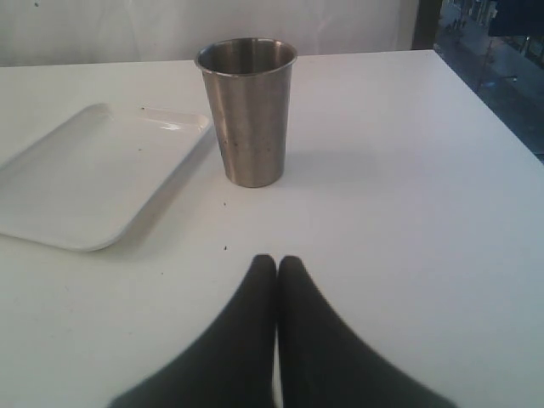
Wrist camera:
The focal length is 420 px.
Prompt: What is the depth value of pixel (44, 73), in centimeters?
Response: 69.6 cm

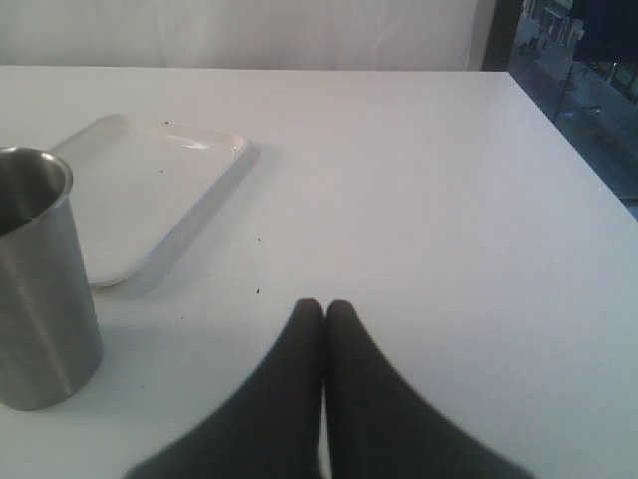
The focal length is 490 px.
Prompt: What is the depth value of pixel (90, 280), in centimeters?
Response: 35.2 cm

